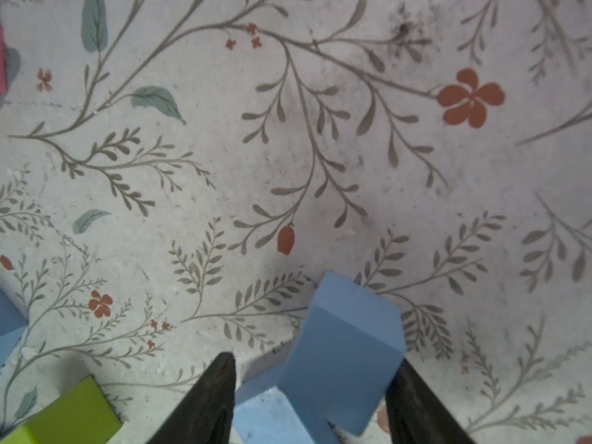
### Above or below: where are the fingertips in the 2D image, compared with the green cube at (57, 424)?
Above

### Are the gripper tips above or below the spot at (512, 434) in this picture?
Above

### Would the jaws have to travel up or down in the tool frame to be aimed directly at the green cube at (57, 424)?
Down

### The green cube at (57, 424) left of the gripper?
Yes

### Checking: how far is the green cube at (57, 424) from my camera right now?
12.2 cm

